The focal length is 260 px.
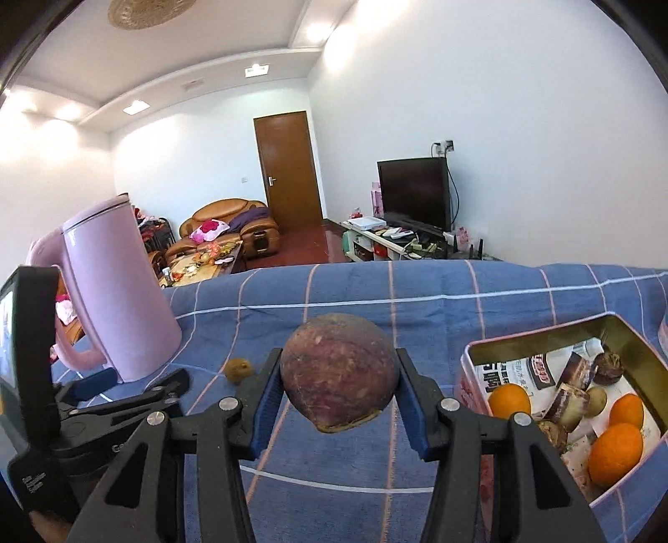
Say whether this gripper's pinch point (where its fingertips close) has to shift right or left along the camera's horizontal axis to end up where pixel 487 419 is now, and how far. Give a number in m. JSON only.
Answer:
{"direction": "right", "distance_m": 0.049}

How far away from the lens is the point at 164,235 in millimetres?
3242

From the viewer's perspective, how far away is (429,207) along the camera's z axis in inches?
58.63

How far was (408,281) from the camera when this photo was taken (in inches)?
10.17

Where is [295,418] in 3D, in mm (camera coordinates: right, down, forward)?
(-33, 106, 187)

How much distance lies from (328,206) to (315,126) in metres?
1.427

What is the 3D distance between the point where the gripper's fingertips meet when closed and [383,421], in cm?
8.6

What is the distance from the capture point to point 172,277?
1578 mm

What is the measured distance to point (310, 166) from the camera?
4013 mm

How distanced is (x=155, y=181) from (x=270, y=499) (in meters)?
4.658

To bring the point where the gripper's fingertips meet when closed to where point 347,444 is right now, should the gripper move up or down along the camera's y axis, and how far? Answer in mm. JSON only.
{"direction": "down", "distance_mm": 76}

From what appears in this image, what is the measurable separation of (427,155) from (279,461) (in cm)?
185.1

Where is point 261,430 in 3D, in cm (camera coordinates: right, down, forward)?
(-2.4, 4.5, 7.0)

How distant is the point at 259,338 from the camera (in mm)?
275

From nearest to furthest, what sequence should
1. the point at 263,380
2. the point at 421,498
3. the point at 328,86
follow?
the point at 263,380 → the point at 421,498 → the point at 328,86

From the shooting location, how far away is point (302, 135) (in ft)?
12.376

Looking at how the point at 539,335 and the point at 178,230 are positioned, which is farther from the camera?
the point at 178,230

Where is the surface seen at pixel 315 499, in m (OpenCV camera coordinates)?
(-0.014, 0.135, 0.122)

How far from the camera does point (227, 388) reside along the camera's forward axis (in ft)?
0.730

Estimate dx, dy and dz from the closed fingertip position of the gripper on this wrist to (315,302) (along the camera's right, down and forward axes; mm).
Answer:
(-25, -21, 143)

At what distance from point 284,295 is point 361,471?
0.201 metres

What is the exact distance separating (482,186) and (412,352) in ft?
4.434

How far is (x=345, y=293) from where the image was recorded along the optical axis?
26.8cm

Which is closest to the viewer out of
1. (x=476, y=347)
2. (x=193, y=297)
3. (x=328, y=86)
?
(x=476, y=347)

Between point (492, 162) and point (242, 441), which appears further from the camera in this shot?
point (492, 162)

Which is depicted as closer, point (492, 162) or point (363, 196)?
point (492, 162)

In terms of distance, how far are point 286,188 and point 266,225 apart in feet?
4.161
